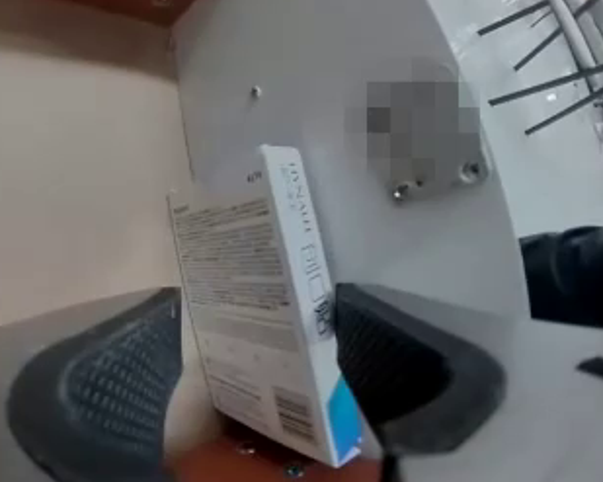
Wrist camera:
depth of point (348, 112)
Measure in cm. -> ~10.3 cm
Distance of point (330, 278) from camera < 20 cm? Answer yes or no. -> Yes
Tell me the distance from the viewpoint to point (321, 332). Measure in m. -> ~0.131 m
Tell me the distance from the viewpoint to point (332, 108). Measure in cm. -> ~10.7 cm
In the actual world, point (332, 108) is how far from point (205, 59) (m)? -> ~0.095 m
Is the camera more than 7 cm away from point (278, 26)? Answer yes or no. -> Yes
